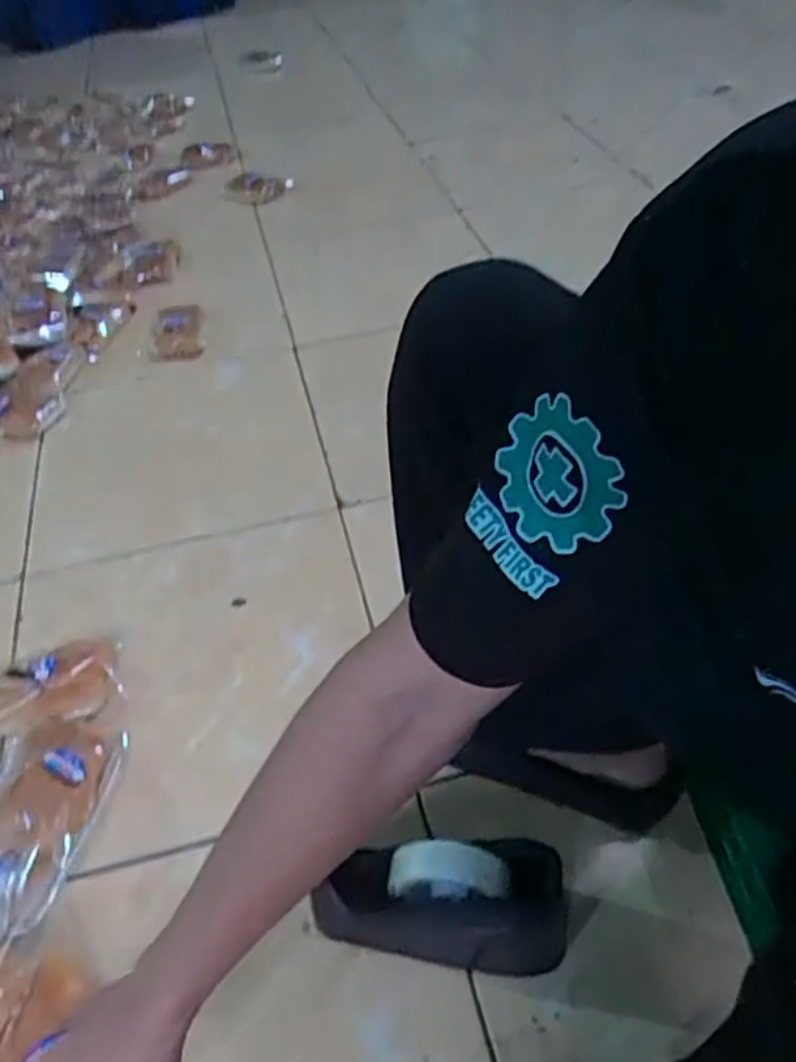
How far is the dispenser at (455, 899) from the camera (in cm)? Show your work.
Edge pixels: (310, 906), (568, 906)
Physical span ≈ 20.5 cm
Span in pixels = 568 − 310 = 258 px
Focal length ≈ 790 px
Distance from the camera = focal length × physical span ÷ span in pixels = 790 × 20.5 ÷ 258 = 62.8 cm
